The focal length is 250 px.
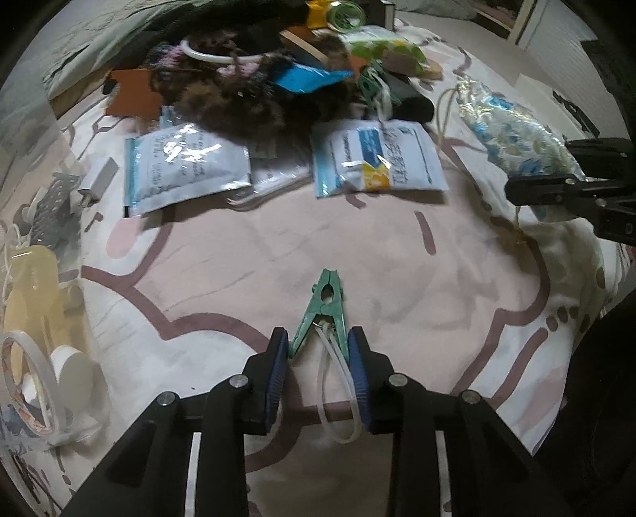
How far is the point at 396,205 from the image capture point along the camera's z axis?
160mm

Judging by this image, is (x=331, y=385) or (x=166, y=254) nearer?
(x=331, y=385)

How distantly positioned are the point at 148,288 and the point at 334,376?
5.42 inches

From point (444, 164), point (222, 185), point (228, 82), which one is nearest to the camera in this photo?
point (228, 82)

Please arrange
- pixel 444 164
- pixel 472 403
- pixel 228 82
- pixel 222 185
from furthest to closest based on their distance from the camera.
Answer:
pixel 444 164, pixel 222 185, pixel 228 82, pixel 472 403

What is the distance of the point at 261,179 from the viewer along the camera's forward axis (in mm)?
161

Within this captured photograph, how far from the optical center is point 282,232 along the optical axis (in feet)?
0.505

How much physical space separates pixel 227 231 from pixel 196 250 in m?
0.026

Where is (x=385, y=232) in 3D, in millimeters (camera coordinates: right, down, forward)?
(46, -27, 153)

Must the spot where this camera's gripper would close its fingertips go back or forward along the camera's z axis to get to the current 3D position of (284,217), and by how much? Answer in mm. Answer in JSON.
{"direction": "forward", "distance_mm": 27}

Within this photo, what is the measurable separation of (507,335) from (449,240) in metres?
0.080

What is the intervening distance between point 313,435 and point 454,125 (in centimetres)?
29.9

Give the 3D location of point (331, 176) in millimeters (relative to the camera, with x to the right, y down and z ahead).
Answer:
(10, -65, 156)

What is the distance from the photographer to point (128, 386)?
0.399 feet

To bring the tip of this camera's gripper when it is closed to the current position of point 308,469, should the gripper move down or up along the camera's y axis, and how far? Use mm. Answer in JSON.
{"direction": "down", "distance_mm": 78}

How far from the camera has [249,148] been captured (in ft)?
0.483

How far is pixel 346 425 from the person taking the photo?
0.380 ft

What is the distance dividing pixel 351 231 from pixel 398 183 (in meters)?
0.047

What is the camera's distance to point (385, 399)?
70 mm

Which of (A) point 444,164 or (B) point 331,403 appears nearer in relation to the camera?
(B) point 331,403

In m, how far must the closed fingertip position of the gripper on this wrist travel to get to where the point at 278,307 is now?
0.028

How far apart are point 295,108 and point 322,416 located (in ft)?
0.630

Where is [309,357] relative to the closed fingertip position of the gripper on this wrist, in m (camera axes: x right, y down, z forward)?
(-0.003, 0.012, 0.000)

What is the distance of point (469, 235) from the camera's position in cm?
15.3

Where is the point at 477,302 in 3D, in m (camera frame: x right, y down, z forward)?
(0.108, 0.019, 0.136)

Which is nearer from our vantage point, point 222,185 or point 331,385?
point 331,385

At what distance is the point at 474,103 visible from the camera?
10.2 centimetres
